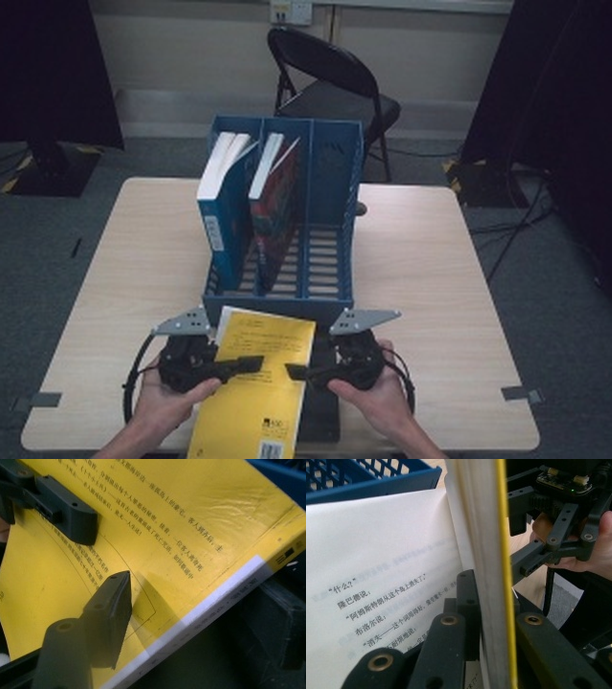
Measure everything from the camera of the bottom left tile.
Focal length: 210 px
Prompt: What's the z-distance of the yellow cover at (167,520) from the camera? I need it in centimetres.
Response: 10.0 centimetres or so.

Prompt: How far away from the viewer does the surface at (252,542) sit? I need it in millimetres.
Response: I'd say 80 millimetres.

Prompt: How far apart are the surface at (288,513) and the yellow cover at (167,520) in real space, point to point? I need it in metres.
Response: 0.051 metres

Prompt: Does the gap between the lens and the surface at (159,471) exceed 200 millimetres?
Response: no

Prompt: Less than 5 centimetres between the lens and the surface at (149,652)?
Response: no

